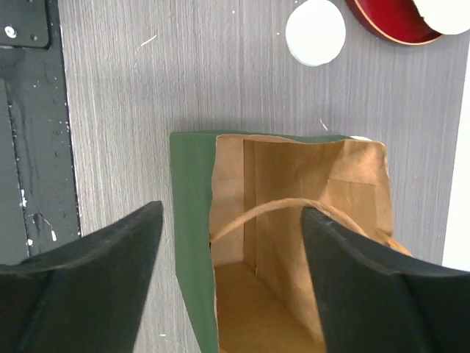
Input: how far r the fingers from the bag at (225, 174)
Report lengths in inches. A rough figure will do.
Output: ~11 in
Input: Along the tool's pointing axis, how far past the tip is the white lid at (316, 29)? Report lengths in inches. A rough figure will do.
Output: ~14 in
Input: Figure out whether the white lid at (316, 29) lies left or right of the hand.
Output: Right
